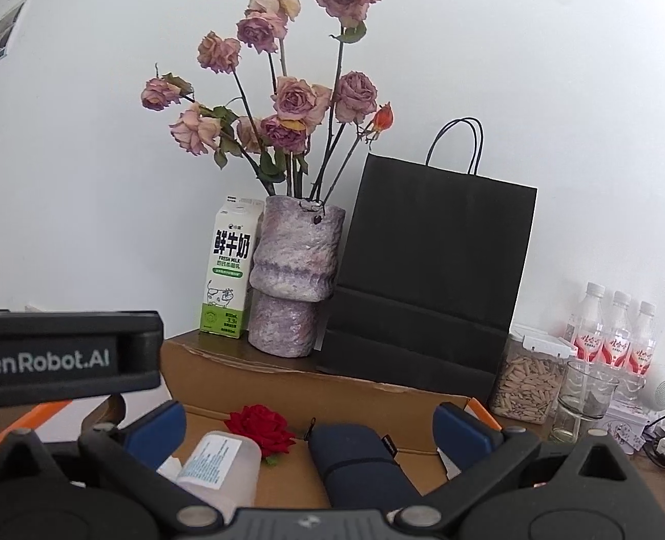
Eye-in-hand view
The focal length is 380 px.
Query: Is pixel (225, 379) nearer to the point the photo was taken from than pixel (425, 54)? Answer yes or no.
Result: Yes
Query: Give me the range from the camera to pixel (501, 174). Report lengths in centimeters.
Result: About 57.9 cm
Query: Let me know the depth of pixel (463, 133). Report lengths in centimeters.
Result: About 58.1 cm
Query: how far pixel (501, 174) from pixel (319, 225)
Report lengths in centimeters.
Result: About 31.7 cm
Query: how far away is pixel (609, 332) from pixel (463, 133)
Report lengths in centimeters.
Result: About 40.4 cm
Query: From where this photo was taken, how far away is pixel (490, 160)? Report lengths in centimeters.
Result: About 58.2 cm
